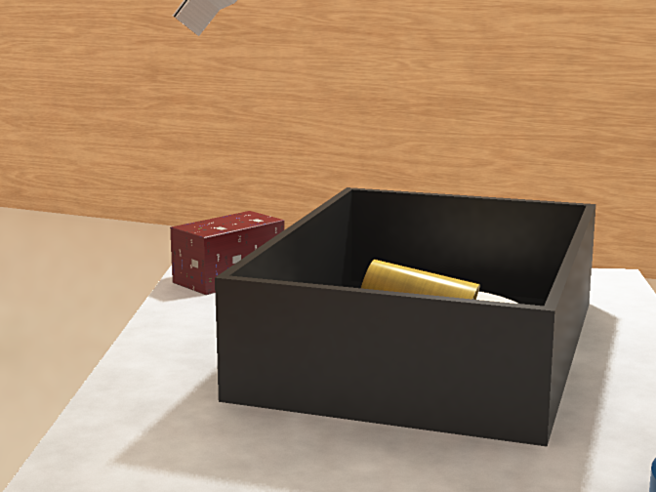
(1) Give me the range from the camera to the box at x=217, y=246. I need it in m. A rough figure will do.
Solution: 1.3 m
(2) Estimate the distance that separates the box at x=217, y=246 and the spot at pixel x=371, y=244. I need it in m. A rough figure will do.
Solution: 0.2 m
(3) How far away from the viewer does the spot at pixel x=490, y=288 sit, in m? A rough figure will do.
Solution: 1.3 m
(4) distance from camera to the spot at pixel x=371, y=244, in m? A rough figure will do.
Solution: 1.3 m
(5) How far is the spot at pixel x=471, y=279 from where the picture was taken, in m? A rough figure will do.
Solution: 1.3 m
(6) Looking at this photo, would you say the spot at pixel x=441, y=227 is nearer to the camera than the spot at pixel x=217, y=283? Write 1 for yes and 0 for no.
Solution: 0
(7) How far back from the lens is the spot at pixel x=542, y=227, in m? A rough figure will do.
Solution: 1.3 m
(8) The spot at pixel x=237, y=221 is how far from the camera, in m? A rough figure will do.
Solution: 1.4 m
